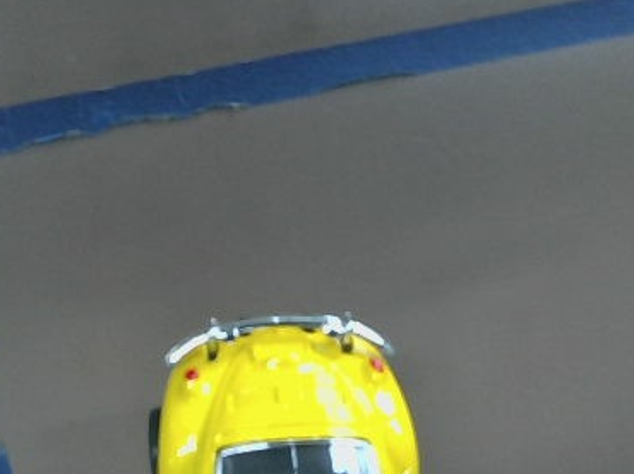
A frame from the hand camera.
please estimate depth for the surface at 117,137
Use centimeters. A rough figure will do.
18 cm.
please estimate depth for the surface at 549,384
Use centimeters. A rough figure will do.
20 cm.
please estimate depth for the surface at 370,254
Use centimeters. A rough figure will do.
19 cm.
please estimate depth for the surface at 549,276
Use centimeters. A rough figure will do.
20 cm.
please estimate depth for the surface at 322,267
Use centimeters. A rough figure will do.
19 cm.
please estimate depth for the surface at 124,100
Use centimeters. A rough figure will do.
18 cm.
